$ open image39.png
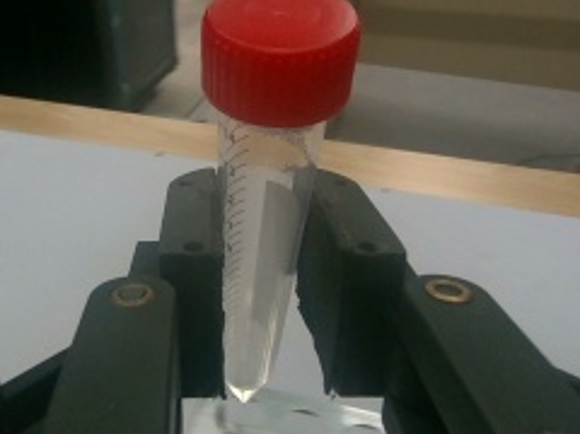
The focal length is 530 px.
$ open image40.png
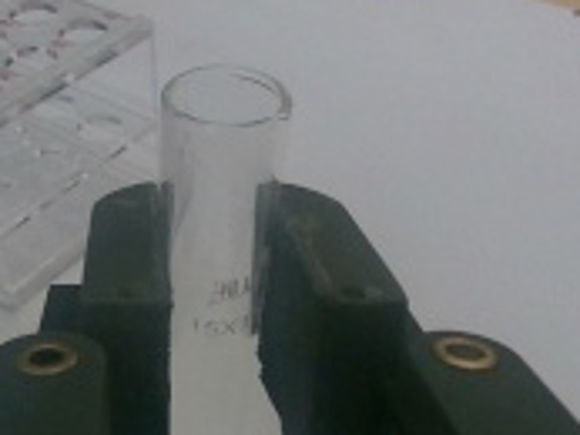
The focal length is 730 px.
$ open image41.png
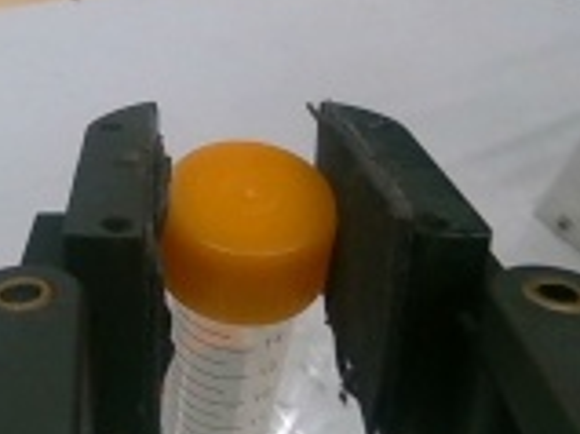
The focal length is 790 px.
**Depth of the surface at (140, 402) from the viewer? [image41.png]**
roughly 84 mm

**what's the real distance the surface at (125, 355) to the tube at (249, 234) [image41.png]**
roughly 22 mm

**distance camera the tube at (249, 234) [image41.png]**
roughly 95 mm

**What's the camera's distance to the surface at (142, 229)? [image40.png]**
roughly 91 mm

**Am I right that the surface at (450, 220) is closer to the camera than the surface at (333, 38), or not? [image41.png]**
yes

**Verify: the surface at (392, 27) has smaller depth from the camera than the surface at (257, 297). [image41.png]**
no

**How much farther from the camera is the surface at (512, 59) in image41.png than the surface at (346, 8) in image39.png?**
490 mm

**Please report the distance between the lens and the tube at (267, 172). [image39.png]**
roughly 78 mm

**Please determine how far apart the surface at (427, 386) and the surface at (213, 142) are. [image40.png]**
roughly 34 mm

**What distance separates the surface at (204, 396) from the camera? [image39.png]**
roughly 83 mm

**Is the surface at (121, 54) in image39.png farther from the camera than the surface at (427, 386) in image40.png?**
yes

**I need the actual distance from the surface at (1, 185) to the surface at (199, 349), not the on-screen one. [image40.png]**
roughly 168 mm

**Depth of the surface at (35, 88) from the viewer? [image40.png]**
roughly 204 mm

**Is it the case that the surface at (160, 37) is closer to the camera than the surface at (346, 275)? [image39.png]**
no

